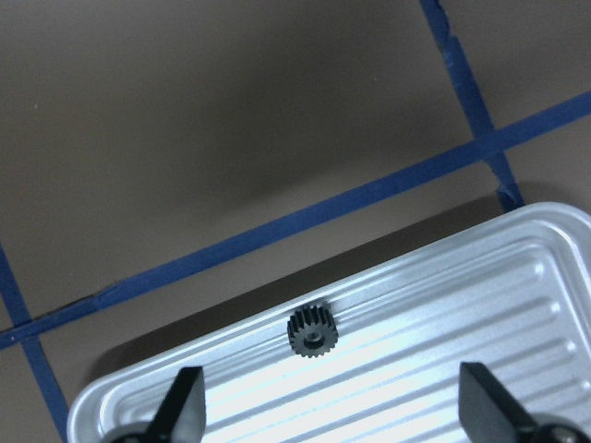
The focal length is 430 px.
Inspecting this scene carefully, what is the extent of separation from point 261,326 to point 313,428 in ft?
0.180

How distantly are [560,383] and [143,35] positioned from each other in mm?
255

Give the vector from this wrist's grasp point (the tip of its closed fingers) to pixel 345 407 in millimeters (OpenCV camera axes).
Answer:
(11, 30, 43)

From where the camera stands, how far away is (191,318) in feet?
0.682

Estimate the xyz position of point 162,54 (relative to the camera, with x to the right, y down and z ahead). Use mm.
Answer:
(-65, -80, 206)

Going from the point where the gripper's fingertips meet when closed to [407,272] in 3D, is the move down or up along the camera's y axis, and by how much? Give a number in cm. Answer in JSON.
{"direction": "up", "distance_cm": 3.4}

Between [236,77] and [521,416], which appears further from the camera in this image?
[236,77]

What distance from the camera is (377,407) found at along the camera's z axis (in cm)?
20.2

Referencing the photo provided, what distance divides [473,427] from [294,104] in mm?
149

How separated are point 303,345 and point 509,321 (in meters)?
0.096

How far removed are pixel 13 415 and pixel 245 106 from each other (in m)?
0.194

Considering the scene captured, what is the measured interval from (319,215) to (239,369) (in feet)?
0.273

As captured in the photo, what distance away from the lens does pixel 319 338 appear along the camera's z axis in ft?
0.623

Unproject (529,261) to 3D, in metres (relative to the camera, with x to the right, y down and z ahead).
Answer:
(0.106, 0.018, 0.196)

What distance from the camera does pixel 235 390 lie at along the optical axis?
206 millimetres

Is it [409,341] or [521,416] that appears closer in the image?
[521,416]

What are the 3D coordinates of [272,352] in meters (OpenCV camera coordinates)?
(-0.012, 0.062, 0.204)

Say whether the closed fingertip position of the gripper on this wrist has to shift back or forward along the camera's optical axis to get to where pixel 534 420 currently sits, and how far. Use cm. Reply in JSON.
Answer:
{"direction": "back", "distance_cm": 4.9}

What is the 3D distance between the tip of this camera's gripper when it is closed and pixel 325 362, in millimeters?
44

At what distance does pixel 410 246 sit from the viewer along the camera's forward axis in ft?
0.659

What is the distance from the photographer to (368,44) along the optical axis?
200 millimetres

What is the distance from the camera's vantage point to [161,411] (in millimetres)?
117

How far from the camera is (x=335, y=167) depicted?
0.663 feet

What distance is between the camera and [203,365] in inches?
8.11
